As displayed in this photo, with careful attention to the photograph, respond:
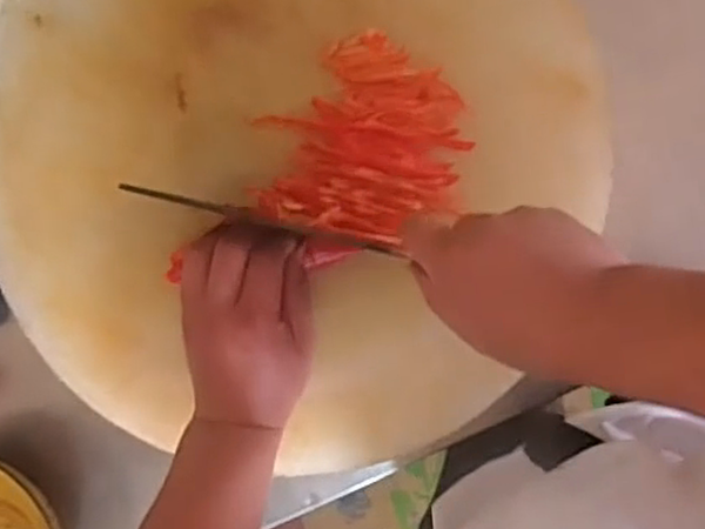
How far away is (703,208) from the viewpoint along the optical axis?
0.61 m

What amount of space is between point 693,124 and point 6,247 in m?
0.53

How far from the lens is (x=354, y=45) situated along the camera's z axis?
571mm

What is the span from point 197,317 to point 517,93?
26.6cm

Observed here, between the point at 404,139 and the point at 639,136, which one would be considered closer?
the point at 404,139

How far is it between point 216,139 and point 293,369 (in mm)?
177

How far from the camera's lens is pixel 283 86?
0.58m

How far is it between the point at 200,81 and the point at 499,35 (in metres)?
0.22

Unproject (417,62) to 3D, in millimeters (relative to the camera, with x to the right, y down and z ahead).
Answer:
(45, -142, 567)

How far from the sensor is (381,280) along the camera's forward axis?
58.4 centimetres

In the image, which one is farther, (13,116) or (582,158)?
(13,116)

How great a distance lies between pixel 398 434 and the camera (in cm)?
58.1

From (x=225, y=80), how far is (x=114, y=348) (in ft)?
0.72

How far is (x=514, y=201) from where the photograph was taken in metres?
0.57

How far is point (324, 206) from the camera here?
570 mm

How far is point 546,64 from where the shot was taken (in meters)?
0.55

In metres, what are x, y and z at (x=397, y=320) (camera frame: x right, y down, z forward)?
(0.032, 0.039, 0.584)

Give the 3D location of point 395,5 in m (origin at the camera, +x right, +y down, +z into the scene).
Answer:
(0.030, -0.184, 0.568)

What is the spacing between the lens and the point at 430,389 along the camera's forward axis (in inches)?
22.82

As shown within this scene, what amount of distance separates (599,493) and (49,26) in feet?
1.69
